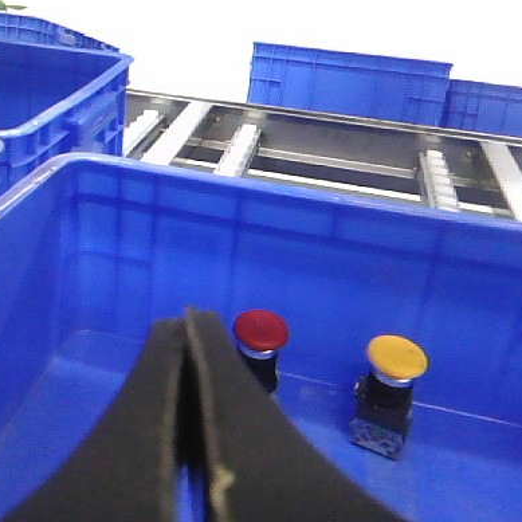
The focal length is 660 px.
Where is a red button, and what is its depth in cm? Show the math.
Position in the image: (259, 328)
Edge pixels: (234, 330), (287, 330)
Size in pixels = 287 - 234 = 53 px
Actual size ≈ 3.6 cm
Distance from the camera = focal length · actual size / size in pixels = 660 · 3.6 / 53 = 44.8 cm
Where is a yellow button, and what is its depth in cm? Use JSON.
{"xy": [393, 354], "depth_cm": 41.7}
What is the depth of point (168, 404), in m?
0.085
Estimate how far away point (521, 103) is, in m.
1.238
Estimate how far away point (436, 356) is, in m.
0.462
